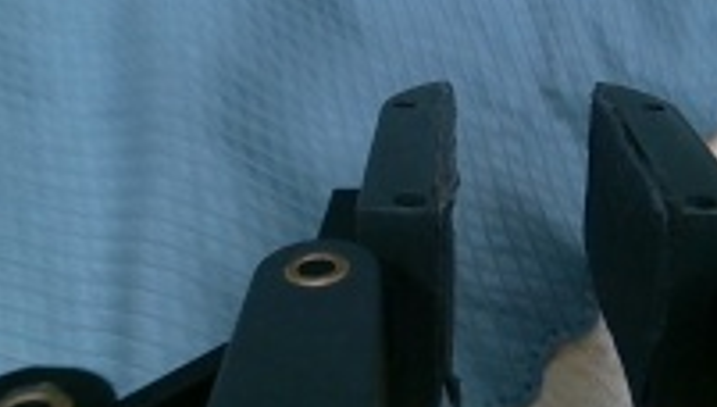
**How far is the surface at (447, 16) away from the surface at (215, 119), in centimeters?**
4.3

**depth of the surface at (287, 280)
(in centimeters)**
7.0

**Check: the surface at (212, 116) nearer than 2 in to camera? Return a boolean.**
False

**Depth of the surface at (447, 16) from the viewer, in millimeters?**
134

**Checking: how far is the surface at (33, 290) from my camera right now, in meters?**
0.122

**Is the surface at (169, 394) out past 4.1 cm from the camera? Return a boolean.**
True

